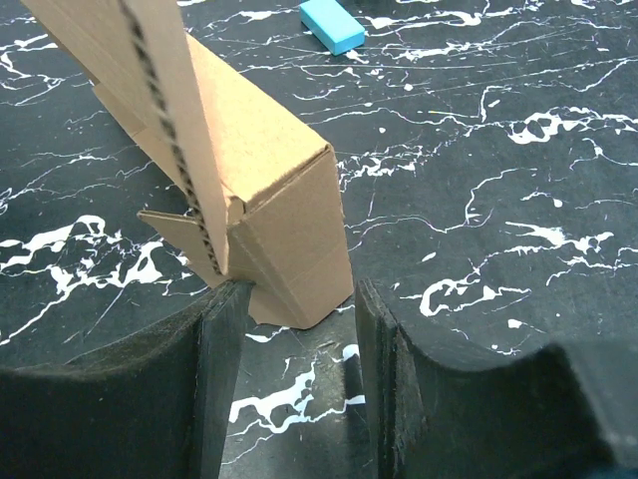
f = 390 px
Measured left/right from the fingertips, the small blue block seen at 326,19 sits 0.018m right.
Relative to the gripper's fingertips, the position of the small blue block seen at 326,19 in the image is higher.
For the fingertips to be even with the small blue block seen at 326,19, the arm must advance 0.261m.
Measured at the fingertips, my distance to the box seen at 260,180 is 0.061m.
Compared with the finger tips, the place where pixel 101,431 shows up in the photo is lower.
